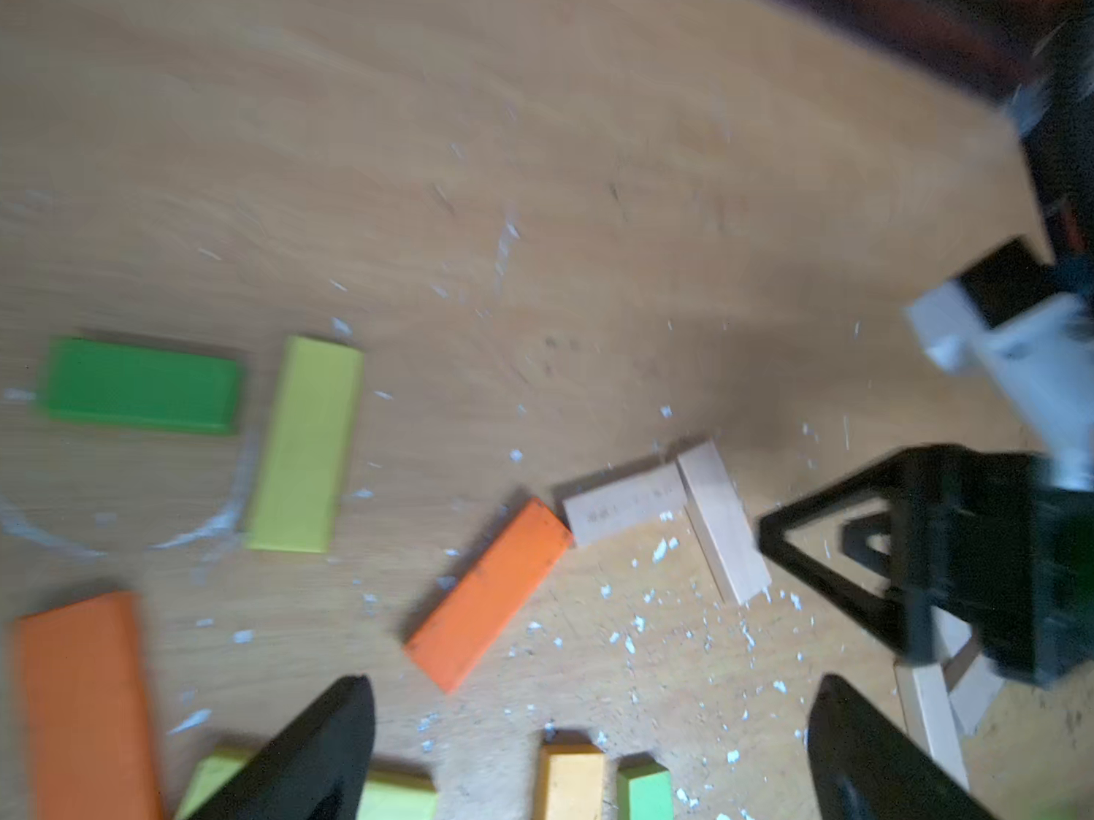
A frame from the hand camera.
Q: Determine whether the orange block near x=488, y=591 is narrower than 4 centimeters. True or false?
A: true
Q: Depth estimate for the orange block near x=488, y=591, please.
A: approximately 23.7 centimeters
